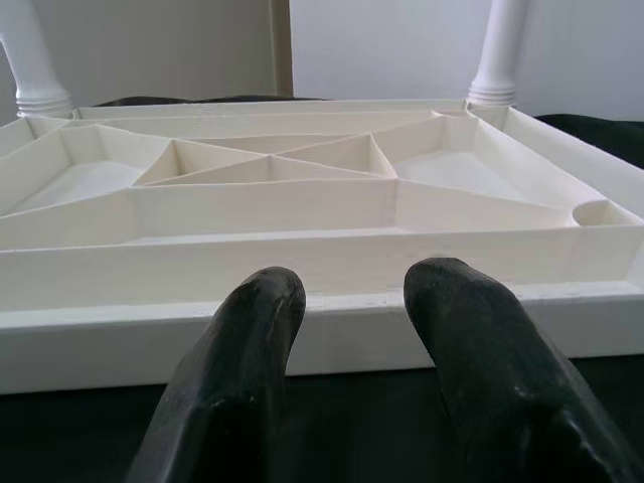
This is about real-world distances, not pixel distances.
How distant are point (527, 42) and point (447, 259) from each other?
0.456 meters

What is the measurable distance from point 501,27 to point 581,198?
11.68 inches

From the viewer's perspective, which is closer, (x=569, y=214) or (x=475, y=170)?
(x=569, y=214)

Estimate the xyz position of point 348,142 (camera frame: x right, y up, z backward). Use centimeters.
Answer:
(1.7, 6.0, -26.2)

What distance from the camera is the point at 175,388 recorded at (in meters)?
0.060

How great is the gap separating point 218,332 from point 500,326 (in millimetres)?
46

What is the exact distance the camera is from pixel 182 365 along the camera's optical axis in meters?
0.064

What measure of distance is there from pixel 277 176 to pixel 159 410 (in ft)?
0.670

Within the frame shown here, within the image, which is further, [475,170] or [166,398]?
[475,170]

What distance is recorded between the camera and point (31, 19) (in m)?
0.375

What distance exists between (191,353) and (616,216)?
0.189 metres

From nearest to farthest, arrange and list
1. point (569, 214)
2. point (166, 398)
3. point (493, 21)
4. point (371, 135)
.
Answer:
point (166, 398), point (569, 214), point (371, 135), point (493, 21)

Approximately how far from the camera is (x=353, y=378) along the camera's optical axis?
12.7 centimetres

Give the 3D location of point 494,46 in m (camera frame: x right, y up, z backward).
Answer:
(0.180, 0.196, -0.422)

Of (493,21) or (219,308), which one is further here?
(493,21)

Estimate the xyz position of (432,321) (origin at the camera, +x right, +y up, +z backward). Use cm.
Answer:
(2.2, -1.7, -8.2)

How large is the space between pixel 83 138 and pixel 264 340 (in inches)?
12.13

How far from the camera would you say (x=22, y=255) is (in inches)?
5.75

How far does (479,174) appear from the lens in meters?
0.283

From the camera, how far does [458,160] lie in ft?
1.034

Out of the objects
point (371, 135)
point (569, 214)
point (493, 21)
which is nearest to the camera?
point (569, 214)

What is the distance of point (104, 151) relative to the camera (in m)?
0.308

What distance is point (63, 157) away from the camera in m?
0.303
